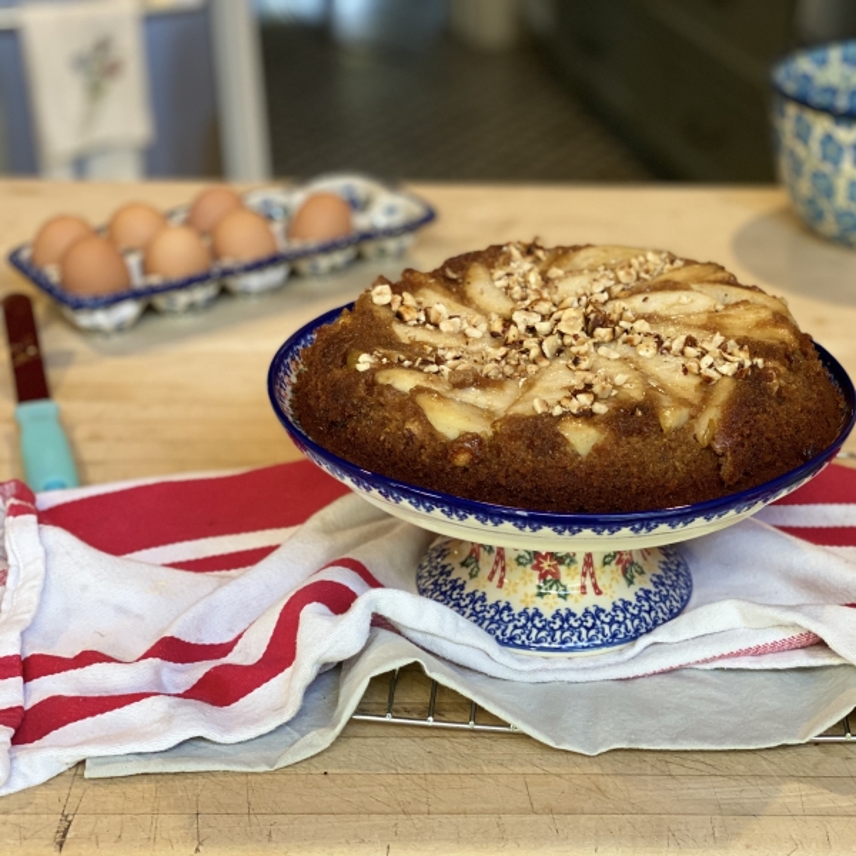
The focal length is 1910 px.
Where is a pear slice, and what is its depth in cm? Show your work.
Location: (669, 303)
Opposite edges: (621, 301), (715, 303)
Apparent size = √((715 − 621)² + (303 − 301)²) = 94 px
Actual size ≈ 4.5 cm
Depth = focal length × actual size / apparent size = 1910 × 4.5 / 94 = 91.4 cm
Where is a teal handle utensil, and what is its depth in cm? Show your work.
Location: (44, 447)
Opposite edges: (32, 401), (57, 488)
Apparent size = √((57 − 32)² + (488 − 401)²) = 91 px
Actual size ≈ 4.9 cm
Depth = focal length × actual size / apparent size = 1910 × 4.9 / 91 = 102.8 cm
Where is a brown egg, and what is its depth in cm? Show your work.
Location: (93, 267)
Opposite edges: (60, 263), (130, 276)
Apparent size = √((130 − 60)² + (276 − 263)²) = 71 px
Actual size ≈ 4.5 cm
Depth = focal length × actual size / apparent size = 1910 × 4.5 / 71 = 121.1 cm
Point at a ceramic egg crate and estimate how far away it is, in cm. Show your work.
Location: (234, 274)
Opposite edges: (52, 297), (428, 206)
Apparent size = √((428 − 52)² + (297 − 206)²) = 387 px
Actual size ≈ 25.7 cm
Depth = focal length × actual size / apparent size = 1910 × 25.7 / 387 = 126.8 cm
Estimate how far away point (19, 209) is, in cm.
143.6
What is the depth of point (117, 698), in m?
0.852
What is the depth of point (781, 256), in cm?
133.3
